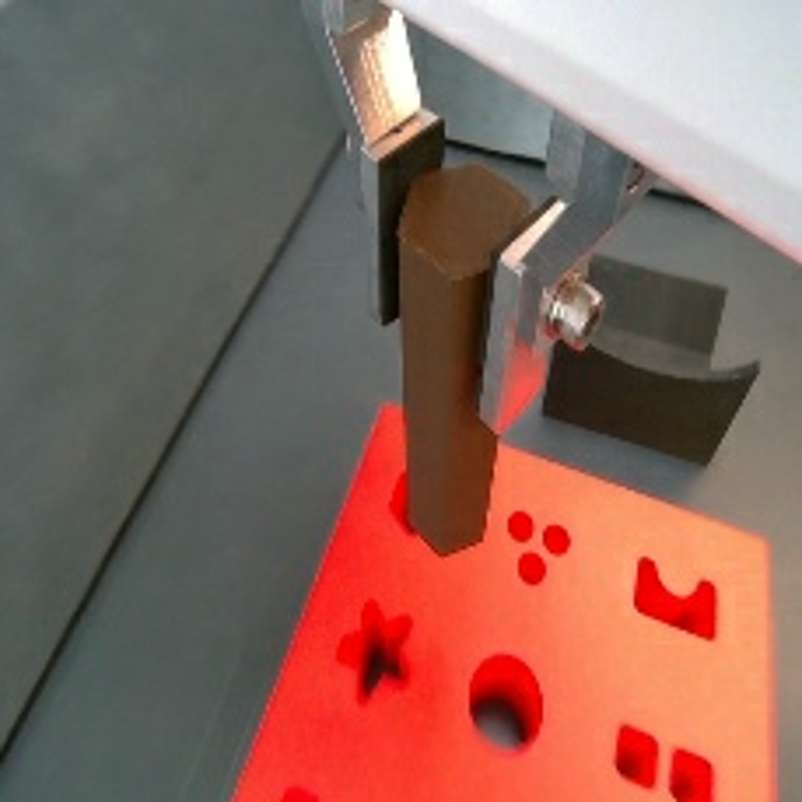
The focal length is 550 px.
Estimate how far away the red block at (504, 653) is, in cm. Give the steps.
Physical span ≈ 24.0 cm
Opposite edges: (292, 653), (768, 653)
Apparent span = 768 - 292 = 476 px
Distance from the camera = focal length · physical span / apparent span = 550 · 24.0 / 476 = 27.7 cm
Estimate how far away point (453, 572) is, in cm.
29.5
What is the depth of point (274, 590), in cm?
34.6
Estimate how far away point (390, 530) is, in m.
0.308
